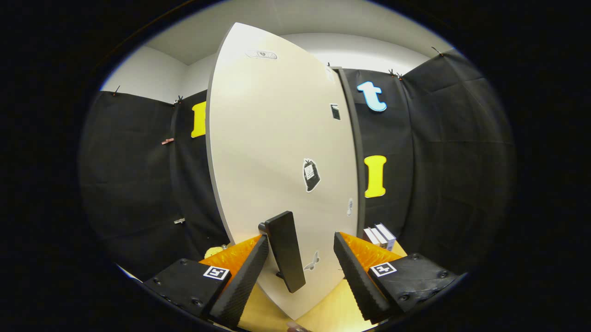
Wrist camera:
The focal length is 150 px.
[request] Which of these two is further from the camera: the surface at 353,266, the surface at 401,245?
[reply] The surface at 401,245.
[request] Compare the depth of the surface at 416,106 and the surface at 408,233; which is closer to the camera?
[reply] The surface at 416,106.
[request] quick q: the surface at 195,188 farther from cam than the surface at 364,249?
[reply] Yep.
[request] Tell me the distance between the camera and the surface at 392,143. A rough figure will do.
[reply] 83 cm.
